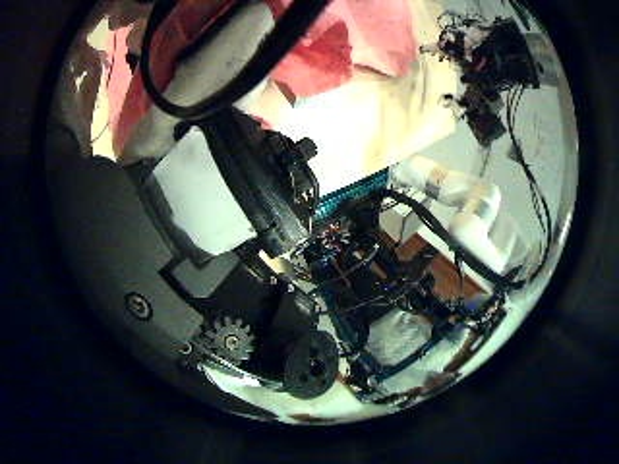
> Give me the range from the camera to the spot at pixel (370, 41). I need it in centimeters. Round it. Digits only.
21
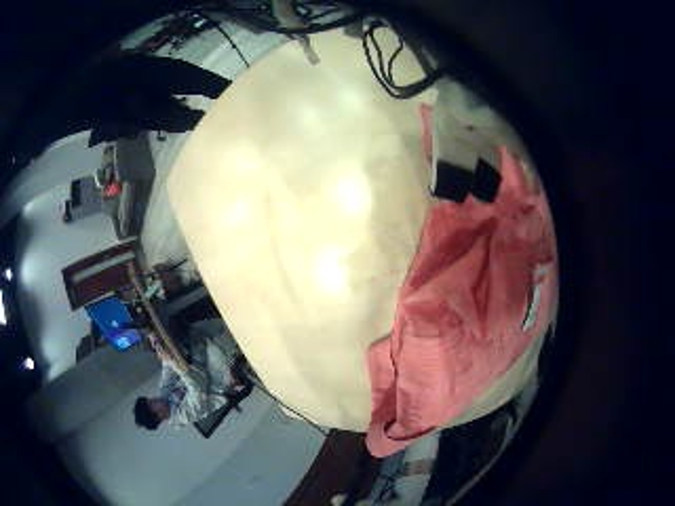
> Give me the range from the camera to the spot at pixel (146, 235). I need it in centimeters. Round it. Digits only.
264
